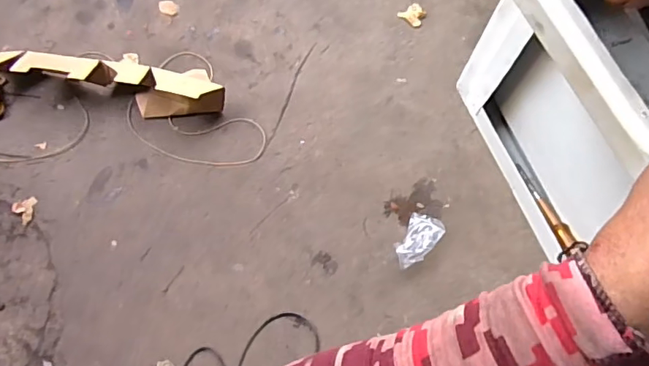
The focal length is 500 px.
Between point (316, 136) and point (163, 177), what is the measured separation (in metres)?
0.468

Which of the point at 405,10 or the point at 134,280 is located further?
the point at 405,10

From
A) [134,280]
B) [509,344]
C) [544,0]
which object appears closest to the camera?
[509,344]

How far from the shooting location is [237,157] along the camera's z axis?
1.498m

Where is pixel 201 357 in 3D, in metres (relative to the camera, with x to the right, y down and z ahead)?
(-0.327, 0.463, 1.334)

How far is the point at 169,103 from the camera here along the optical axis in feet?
5.000

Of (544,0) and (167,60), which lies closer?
(544,0)

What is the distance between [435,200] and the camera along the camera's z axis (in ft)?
4.751

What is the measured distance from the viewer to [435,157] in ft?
4.946

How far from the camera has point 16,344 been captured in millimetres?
1391

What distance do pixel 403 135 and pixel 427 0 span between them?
503 millimetres

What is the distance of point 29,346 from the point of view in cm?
136.6

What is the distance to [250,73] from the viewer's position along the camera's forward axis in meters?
1.577

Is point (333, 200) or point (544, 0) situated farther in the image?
point (333, 200)

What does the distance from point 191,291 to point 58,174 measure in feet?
1.761

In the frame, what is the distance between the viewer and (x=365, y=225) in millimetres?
1437

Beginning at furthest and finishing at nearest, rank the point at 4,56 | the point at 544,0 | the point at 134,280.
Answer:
the point at 4,56, the point at 134,280, the point at 544,0

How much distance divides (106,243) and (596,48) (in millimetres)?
1350

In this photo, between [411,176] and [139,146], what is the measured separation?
2.679ft

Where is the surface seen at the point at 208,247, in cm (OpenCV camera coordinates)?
(-32.7, 18.1, 142.0)

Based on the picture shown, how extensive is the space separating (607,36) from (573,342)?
314mm

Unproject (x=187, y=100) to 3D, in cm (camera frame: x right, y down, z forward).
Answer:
(-40.6, -24.3, 148.7)

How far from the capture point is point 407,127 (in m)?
1.541
